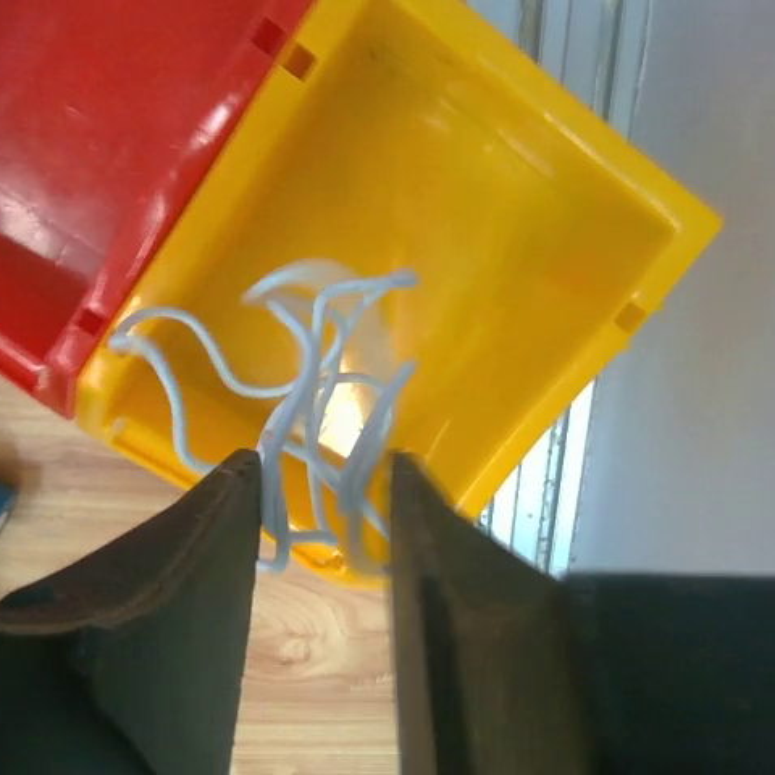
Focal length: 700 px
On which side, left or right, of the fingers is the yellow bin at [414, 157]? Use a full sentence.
To grasp the yellow bin at [414, 157], the jaws have to slide right.
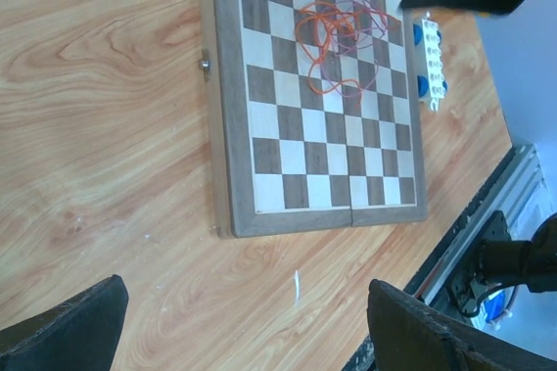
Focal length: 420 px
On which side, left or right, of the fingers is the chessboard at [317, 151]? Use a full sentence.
To grasp the chessboard at [317, 151], the jaws have to slide right.
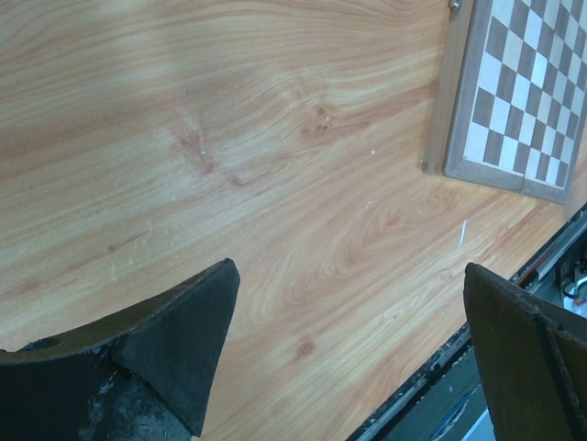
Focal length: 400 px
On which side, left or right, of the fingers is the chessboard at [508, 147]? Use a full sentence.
To grasp the chessboard at [508, 147], the jaws have to slide right.
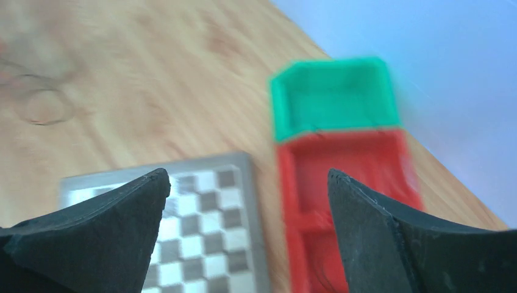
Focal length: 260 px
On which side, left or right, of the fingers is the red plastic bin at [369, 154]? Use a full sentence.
To grasp the red plastic bin at [369, 154], the jaws have to slide right.
